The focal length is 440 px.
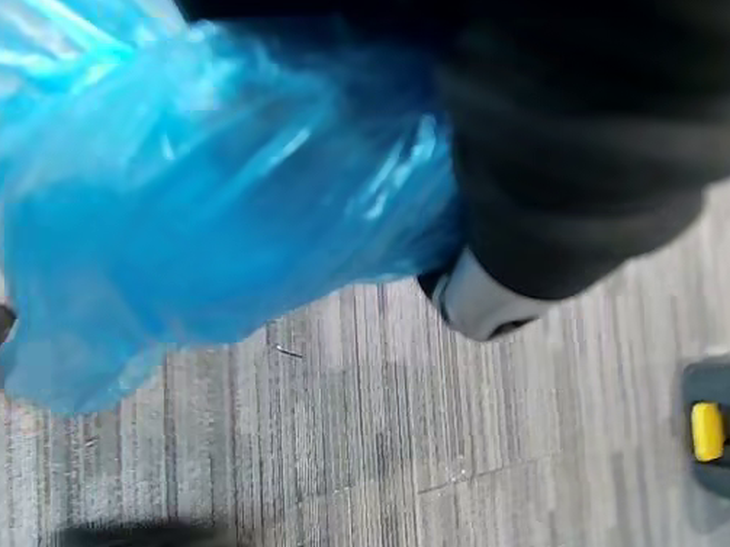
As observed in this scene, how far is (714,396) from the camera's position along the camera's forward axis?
0.896 metres

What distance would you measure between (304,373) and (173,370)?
16.4 centimetres

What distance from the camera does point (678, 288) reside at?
45.18 inches

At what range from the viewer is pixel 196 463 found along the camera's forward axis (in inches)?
20.93

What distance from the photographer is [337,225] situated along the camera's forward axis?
0.083m

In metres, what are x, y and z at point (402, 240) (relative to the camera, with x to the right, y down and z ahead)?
(0.008, -0.007, 0.087)

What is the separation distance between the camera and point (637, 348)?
3.342 feet

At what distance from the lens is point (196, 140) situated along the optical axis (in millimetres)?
78

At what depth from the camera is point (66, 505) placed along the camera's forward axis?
0.471 m

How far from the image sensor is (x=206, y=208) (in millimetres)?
80

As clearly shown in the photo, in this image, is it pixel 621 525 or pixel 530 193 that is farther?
pixel 621 525

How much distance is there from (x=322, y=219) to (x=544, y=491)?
916mm

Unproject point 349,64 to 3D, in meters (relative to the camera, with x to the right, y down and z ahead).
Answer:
(-0.002, -0.036, 0.077)

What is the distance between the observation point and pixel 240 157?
0.256 feet

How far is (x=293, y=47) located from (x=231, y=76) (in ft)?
0.039

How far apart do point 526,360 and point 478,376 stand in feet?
0.420

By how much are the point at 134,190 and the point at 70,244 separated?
2.0cm

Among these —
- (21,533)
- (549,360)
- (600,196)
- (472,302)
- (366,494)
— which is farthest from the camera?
(549,360)

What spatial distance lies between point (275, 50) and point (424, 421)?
0.687 metres

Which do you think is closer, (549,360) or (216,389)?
(216,389)

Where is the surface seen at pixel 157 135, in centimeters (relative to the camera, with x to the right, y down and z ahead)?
(-3.5, -2.4, 7.8)

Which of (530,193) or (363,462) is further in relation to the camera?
(363,462)

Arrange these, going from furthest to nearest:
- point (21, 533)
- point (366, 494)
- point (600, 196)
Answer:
point (366, 494)
point (21, 533)
point (600, 196)
